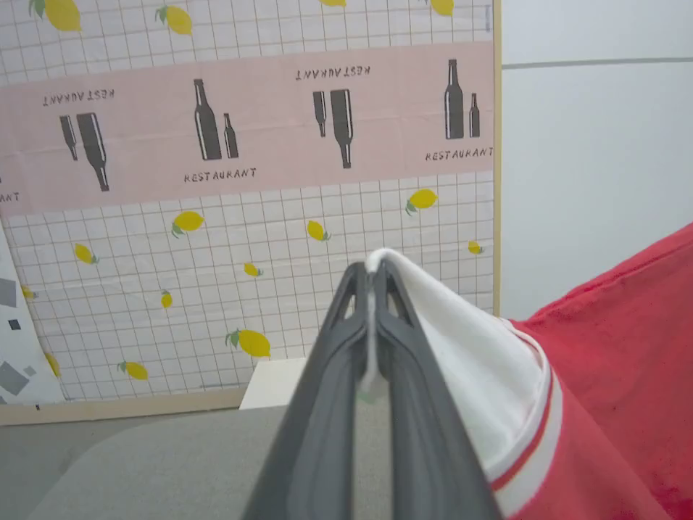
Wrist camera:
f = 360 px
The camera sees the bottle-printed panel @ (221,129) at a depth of 829 millimeters.
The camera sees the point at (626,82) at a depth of 997 millimeters.
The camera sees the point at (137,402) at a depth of 1047 millimeters.
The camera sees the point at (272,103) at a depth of 817 millimeters.
